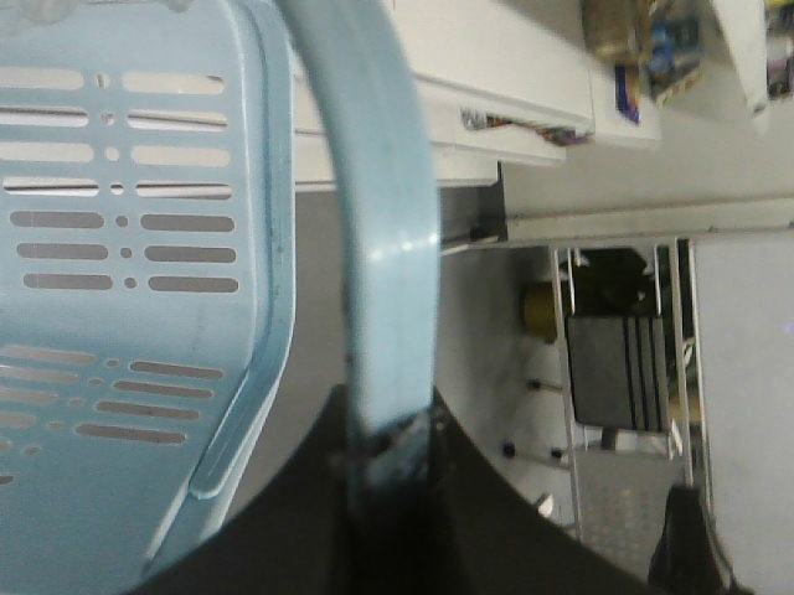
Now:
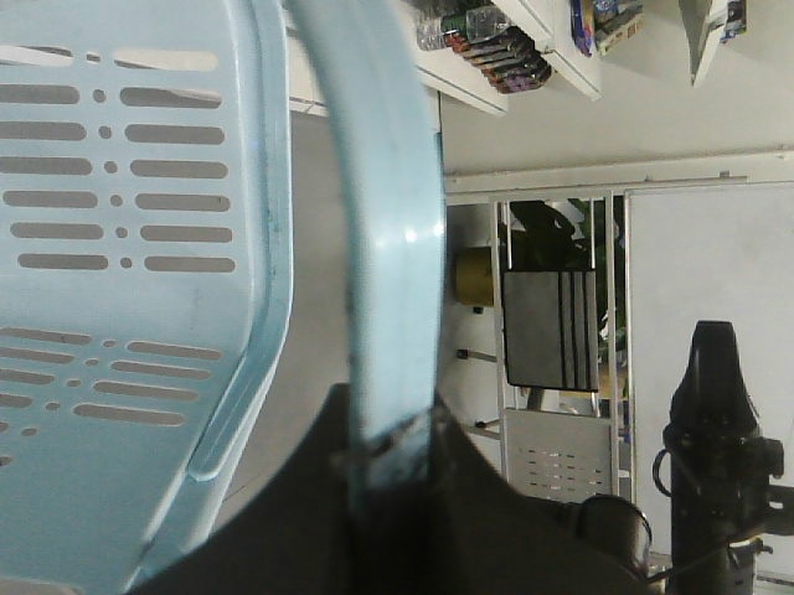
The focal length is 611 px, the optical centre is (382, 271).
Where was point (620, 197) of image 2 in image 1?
[685, 243]
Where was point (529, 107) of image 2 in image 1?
[588, 149]
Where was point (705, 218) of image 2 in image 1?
[773, 269]
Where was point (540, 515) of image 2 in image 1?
on the gripper
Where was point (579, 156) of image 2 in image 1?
[642, 198]
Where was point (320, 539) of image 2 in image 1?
on the gripper
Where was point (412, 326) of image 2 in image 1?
moved
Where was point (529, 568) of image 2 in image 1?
on the gripper
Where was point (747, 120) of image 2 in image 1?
out of view
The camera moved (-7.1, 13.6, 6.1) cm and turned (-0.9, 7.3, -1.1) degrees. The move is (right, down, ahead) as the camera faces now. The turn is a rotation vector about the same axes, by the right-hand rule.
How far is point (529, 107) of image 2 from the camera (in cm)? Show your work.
In image 1: (588, 149)
Lens distortion: small
Without the rotation = (588, 149) rotated by (0.9, -7.3, 1.1) degrees = (507, 146)
Disparity in y = 146 − 107 = 39 px
Pixels from centre = 146 − 271 = -125 px
Depth = (focal length × move down − pixels from centre × move ahead) / disparity = (611 × 13.6 − (-125) × 6.1) / 39 = (8309.6 − (-762.5)) / 39 = 9072.1 / 39 = 232.6 cm
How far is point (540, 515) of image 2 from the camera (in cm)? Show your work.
In image 1: it moves with the camera, so can't triangulate
Estimated depth ≈ 7.5 cm
